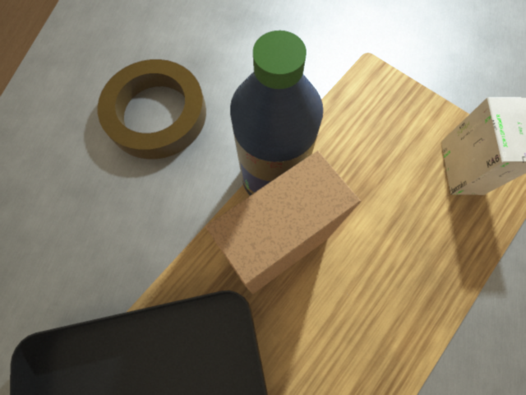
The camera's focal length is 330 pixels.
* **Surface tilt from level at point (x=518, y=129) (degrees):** 0°
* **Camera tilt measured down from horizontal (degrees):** 72°
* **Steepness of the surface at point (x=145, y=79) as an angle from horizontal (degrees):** 90°
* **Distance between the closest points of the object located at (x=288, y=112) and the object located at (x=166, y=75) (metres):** 0.064 metres
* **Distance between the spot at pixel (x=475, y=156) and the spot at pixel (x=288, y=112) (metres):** 0.206 metres
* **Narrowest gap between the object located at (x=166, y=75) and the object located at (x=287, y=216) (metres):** 0.126 metres
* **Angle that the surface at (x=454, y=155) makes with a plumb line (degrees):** 0°
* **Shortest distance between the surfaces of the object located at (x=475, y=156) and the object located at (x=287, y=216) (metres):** 0.139 metres
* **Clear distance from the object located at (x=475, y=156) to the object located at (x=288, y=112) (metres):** 0.152 metres
